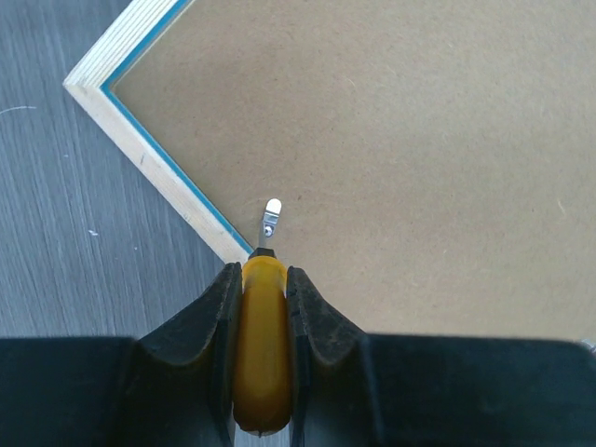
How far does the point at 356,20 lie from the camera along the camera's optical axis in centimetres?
19.5

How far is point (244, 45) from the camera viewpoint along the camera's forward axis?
20.1 cm

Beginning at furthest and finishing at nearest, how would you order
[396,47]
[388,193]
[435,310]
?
[435,310] > [388,193] > [396,47]

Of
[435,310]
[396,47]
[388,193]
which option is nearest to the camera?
[396,47]

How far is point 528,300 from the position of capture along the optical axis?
0.787 feet

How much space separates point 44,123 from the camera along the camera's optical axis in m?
0.223

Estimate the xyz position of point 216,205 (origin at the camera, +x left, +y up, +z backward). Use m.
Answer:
(0.046, 0.010, -0.226)

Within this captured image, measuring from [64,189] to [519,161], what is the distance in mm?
255

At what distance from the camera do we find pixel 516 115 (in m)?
0.206

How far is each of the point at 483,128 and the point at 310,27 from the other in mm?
100

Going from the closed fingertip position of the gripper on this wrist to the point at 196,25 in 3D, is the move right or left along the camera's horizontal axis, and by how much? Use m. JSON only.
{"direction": "left", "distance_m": 0.038}

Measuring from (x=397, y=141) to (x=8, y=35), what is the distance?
8.61 inches

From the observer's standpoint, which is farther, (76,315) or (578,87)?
(76,315)

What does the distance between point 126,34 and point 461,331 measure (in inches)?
9.93

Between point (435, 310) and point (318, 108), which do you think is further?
point (435, 310)

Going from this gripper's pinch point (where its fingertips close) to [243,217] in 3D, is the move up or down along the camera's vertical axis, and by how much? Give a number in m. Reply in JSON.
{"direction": "up", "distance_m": 0.022}

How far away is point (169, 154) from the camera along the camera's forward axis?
0.219 metres

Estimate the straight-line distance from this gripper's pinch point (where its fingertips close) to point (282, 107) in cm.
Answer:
9.9

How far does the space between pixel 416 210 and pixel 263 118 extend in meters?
0.096

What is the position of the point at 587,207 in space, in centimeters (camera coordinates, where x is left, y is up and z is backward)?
(-15.1, 0.9, -22.0)

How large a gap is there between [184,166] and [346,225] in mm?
96

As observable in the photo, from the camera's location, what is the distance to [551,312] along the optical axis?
0.243 meters

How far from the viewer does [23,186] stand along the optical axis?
234 mm

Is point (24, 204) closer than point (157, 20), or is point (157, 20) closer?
point (157, 20)

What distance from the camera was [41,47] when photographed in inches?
8.28

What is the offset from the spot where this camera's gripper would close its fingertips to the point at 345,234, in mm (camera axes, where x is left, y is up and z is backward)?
(-39, 13, -79)

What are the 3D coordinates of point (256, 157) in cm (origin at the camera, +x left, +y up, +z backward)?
(2.3, 3.5, -21.7)
